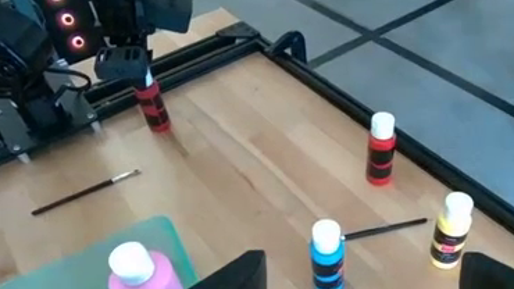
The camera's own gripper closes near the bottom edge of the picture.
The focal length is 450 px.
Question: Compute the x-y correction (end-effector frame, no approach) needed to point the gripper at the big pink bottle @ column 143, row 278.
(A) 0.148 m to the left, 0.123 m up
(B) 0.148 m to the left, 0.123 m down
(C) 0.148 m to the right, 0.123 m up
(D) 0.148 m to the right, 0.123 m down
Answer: B

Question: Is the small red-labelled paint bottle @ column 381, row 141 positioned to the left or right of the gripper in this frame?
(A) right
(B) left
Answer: A

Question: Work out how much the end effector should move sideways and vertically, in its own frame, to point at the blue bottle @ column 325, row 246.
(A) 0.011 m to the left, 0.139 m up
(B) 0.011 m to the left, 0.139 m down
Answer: B

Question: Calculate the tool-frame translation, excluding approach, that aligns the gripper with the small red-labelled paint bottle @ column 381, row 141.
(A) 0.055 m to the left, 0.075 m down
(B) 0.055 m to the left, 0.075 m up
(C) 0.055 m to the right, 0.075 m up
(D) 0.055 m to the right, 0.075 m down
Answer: D

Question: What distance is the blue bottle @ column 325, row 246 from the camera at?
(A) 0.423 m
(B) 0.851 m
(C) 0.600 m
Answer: A

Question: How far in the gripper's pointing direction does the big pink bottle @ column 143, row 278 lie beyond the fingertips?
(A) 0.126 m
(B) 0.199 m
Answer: B

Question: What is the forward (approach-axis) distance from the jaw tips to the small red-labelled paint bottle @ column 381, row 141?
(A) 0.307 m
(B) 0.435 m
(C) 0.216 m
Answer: B

